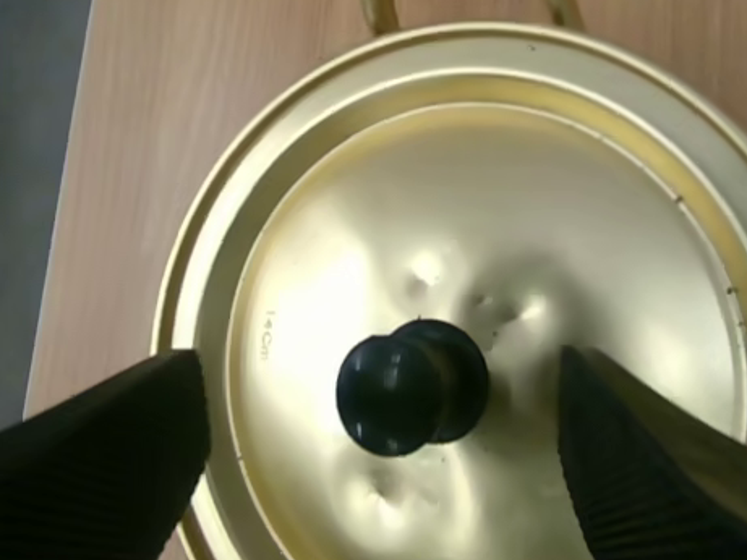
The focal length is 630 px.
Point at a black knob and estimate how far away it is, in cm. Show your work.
Position in the image: (409, 387)
Opposite edges: (394, 331), (428, 443)
Size in pixels = √((428 − 394)² + (443 − 331)²) = 117 px
True size ≈ 2.3 cm
Distance = focal length × true size ÷ size in pixels = 630 × 2.3 ÷ 117 = 12.4 cm
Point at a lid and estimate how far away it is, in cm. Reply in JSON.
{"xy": [567, 233], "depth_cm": 14.7}
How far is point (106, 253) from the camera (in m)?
0.293
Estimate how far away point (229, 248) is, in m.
0.174
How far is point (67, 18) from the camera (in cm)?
136.4
